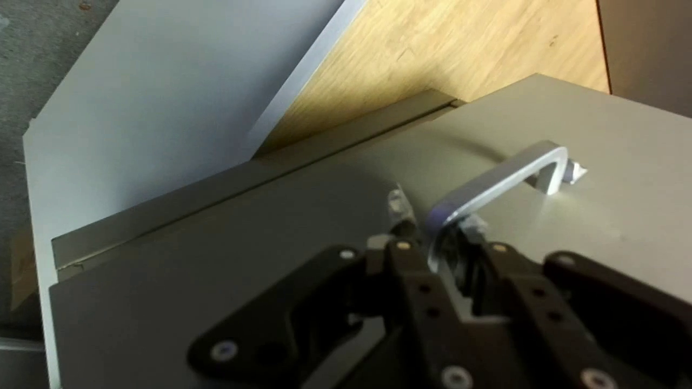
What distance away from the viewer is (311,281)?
106 mm

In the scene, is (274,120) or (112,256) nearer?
(112,256)

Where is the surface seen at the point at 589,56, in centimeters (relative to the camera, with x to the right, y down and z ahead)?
(39.8, -22.9, 65.7)

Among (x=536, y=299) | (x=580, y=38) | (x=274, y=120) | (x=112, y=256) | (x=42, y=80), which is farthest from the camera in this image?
(x=42, y=80)

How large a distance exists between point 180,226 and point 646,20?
2.269 feet

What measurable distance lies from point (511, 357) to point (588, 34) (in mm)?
703

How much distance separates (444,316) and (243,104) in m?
0.37

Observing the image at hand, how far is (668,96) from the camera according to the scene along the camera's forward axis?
67.4cm

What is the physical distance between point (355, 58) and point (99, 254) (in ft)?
0.91

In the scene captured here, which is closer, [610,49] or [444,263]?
[444,263]

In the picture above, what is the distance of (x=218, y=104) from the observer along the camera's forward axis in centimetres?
44.3

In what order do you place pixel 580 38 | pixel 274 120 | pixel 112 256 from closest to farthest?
pixel 112 256
pixel 274 120
pixel 580 38

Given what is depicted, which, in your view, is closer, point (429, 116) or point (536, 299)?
point (536, 299)

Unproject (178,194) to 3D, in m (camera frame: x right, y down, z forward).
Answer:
(-0.142, -0.001, 0.331)

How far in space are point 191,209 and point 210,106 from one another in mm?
189

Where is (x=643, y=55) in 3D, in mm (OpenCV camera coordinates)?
(473, -224, 637)

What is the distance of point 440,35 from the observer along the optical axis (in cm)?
44.2

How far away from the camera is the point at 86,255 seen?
27.8 cm

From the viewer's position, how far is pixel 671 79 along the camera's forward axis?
2.109 ft

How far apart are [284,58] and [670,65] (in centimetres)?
61.5

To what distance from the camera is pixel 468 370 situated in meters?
0.07

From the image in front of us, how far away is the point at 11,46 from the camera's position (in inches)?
34.91

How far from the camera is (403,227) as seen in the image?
0.472 ft
